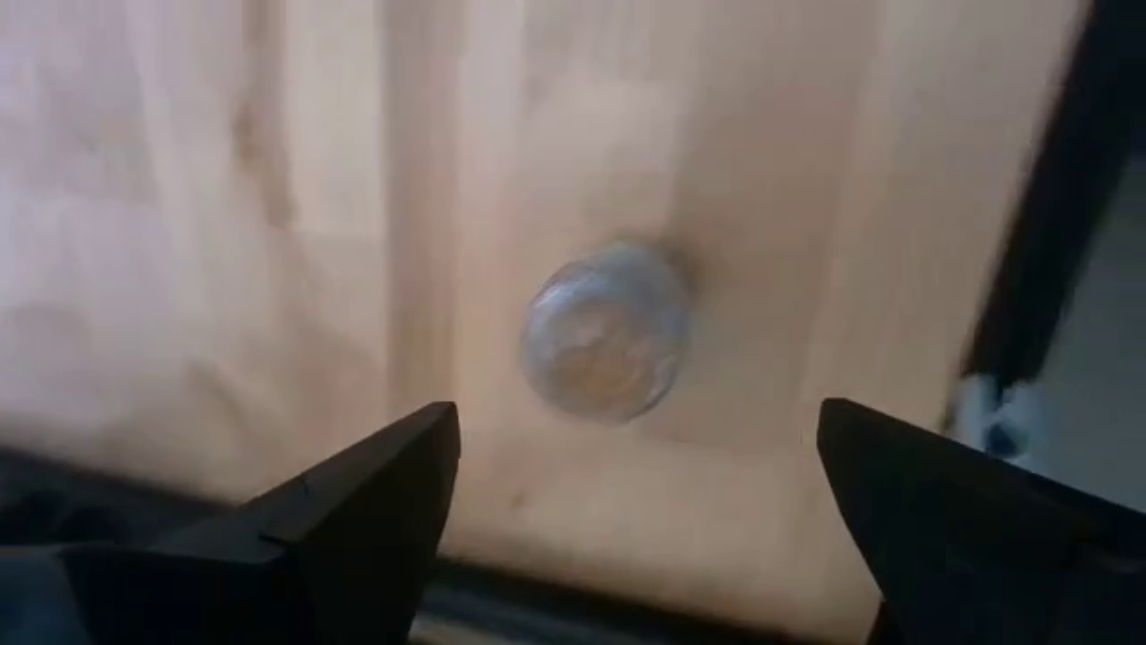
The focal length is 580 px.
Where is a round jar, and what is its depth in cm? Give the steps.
Location: (607, 335)
Opposite edges: (528, 310), (686, 349)
Size in the image = √((686 − 528)² + (349 − 310)²) = 163 px
Physical size ≈ 3.8 cm
Depth = focal length × physical size ÷ size in the image = 580 × 3.8 ÷ 163 = 13.5 cm
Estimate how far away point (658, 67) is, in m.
0.159
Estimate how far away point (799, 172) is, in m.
0.159
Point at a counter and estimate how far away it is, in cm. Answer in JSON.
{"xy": [235, 215], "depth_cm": 20.9}
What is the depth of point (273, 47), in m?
0.183
